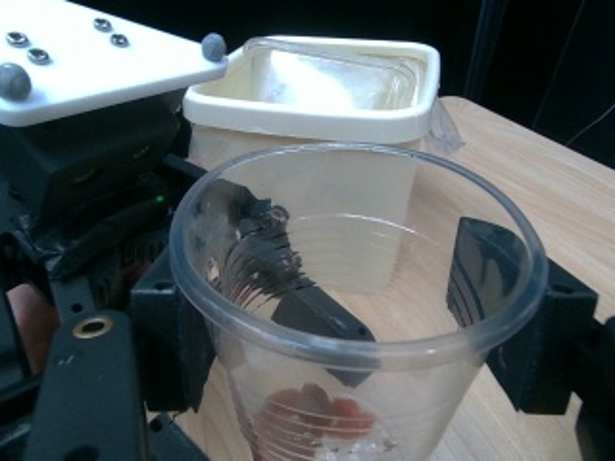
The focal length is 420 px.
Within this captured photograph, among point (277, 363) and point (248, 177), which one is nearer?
point (277, 363)

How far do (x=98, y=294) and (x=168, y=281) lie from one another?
7.6 centimetres

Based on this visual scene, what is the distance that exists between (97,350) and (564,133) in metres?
1.630

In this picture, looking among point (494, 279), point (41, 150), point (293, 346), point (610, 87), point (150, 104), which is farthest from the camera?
point (610, 87)

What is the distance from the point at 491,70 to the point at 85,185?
158.5 cm

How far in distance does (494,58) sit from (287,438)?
1609 millimetres

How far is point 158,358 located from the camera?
73 mm

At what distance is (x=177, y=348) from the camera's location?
73mm

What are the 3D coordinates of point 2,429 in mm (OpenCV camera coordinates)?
(-47, 30, 62)

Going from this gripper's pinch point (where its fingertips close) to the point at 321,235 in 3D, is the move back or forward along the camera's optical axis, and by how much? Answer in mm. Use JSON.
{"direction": "forward", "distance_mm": 21}

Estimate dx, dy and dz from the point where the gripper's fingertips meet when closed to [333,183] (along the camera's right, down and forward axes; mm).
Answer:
(1, -20, 9)

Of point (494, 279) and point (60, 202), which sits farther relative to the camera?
point (60, 202)

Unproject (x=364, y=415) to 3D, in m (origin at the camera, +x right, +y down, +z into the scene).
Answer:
(0.009, 0.030, 0.068)

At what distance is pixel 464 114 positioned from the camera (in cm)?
57.8

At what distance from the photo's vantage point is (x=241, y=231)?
4.27 inches

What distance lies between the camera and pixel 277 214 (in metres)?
0.120

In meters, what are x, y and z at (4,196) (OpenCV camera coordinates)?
(-0.098, -0.011, 0.133)

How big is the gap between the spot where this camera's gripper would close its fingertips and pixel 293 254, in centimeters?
2.4

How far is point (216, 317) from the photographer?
63 millimetres

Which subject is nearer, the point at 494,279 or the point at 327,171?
the point at 494,279

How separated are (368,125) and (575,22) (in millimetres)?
1356

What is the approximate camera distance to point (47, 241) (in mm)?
127

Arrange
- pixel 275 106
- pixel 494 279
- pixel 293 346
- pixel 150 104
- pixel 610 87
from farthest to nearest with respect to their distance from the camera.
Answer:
pixel 610 87, pixel 275 106, pixel 150 104, pixel 494 279, pixel 293 346

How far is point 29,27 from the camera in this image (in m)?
0.112

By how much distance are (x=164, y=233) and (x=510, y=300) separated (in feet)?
0.398

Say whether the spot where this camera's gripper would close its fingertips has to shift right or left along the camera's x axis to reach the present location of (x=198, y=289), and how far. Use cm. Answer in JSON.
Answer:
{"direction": "left", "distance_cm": 2.4}

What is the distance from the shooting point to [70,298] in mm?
122
